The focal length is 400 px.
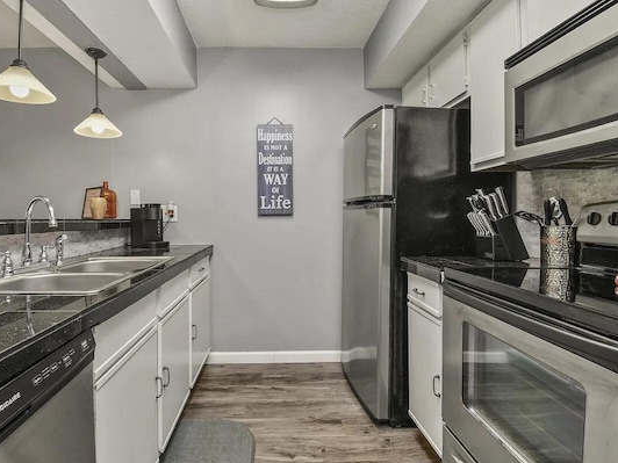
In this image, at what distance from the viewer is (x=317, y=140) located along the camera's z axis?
299 cm

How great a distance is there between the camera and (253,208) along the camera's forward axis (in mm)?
2960

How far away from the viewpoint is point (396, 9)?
2252 millimetres

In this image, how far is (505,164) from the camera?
5.41 ft

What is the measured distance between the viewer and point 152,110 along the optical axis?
9.52 ft

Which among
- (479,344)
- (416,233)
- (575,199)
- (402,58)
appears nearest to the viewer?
(479,344)

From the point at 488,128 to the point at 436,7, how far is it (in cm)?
61

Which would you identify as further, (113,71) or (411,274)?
(113,71)

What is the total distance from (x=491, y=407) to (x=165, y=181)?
2.49 metres

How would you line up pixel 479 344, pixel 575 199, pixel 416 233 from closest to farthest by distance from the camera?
1. pixel 479 344
2. pixel 575 199
3. pixel 416 233

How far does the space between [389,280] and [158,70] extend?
6.38ft

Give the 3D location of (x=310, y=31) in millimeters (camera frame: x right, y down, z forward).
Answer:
(8, -1353, 2716)

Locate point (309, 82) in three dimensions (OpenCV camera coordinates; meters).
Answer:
(0.00, -1.10, 2.98)

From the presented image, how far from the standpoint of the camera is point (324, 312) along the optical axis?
9.93 feet

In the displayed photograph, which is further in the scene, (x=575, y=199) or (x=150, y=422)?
(x=575, y=199)

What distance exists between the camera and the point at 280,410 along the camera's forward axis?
7.38ft

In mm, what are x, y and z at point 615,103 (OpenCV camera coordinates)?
(781, -327, 1075)

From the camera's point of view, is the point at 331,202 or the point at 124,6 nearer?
the point at 124,6

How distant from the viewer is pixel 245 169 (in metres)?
2.95

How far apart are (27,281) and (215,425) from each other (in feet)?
3.82

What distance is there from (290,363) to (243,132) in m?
1.75

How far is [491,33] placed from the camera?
1810mm

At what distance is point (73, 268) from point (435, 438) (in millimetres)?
1719
